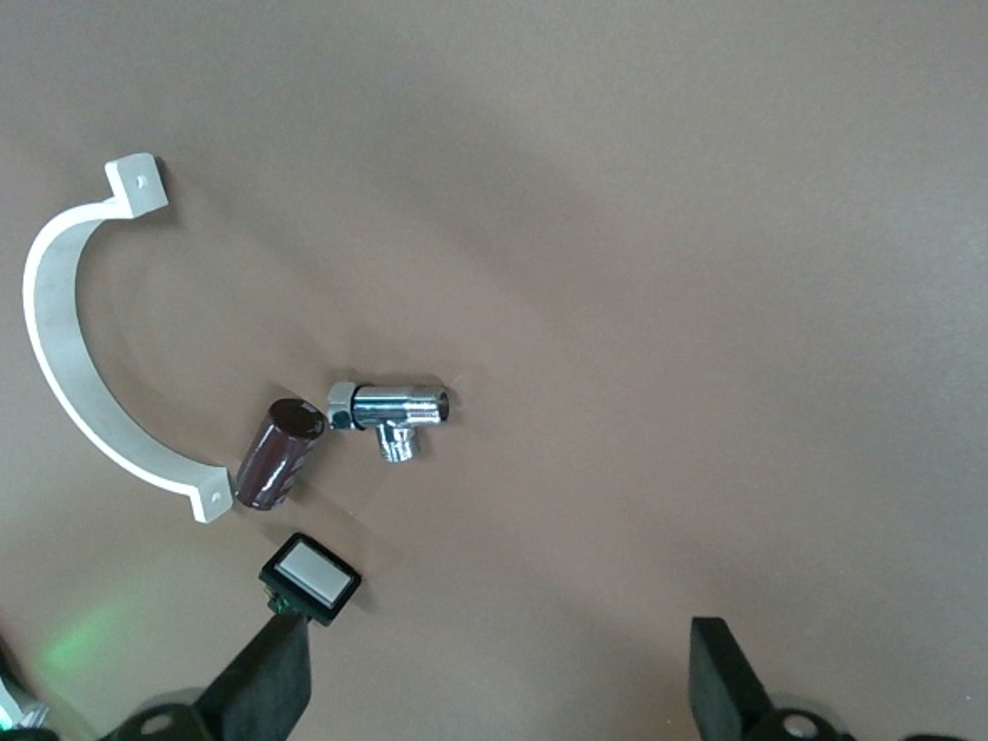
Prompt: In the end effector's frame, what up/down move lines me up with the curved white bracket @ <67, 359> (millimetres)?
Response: up: 72 mm

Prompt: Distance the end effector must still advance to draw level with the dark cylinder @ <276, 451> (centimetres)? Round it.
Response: 17 cm

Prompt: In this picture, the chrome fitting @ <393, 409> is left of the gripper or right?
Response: left

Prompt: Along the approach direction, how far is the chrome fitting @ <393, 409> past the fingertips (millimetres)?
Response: 154 mm

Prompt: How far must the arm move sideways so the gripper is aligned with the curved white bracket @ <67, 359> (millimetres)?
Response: left: 258 mm

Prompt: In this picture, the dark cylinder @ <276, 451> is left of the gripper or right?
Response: left

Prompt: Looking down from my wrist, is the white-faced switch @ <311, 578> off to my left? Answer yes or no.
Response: yes

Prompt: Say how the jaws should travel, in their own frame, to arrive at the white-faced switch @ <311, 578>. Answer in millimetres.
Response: left: 122 mm, down: 54 mm and forward: 204 mm

